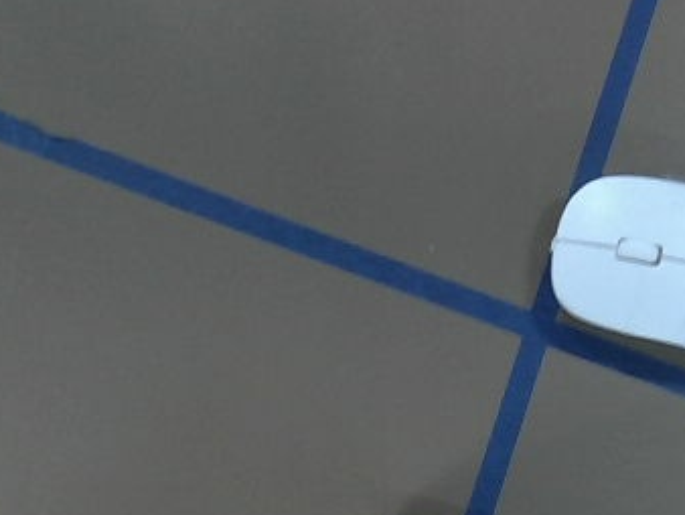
The range from the camera to the point at x=33, y=88 is 32 centimeters.
Seen from the camera, the point at x=560, y=71 lies at a depth of 34 centimeters.
The point at x=572, y=130 sits 34 centimeters from the camera.
The distance separating the point at x=33, y=88 and the point at x=572, y=130 is roughly 19 centimeters.
Looking through the camera, the point at x=353, y=286 is about 33 centimeters away.
The depth of the point at x=669, y=258 is 32 centimeters.
Looking through the camera, the point at x=61, y=224 is about 32 centimeters away.
